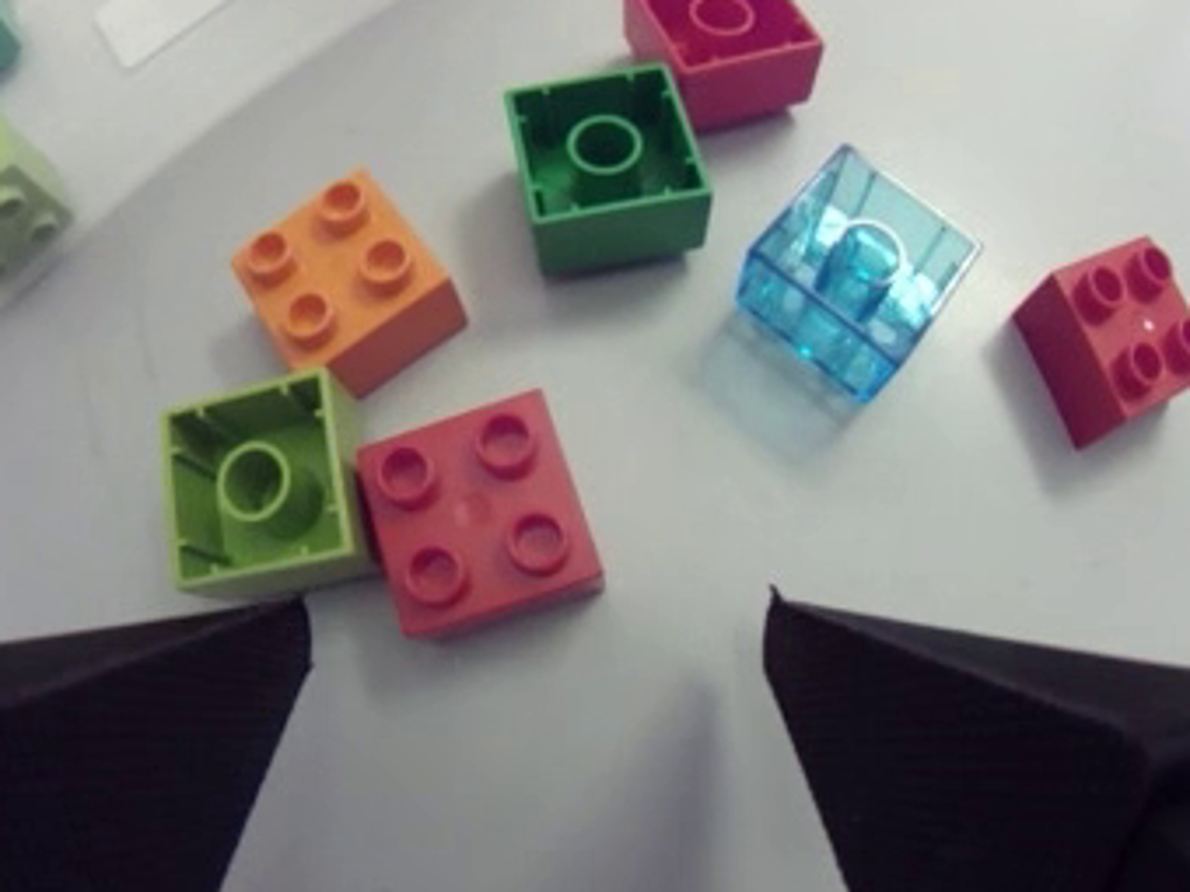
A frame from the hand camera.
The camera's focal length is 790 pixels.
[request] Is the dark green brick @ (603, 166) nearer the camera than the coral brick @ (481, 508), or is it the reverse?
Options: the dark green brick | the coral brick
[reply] the coral brick
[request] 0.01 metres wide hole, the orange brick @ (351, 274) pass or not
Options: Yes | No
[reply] No
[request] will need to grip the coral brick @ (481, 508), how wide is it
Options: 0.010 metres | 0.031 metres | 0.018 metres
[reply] 0.031 metres
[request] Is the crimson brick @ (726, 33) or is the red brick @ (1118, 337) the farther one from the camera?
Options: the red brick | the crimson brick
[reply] the crimson brick
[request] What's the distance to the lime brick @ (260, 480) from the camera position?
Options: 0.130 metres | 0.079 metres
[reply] 0.130 metres
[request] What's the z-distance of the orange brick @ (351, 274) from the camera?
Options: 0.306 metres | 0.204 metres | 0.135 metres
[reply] 0.135 metres
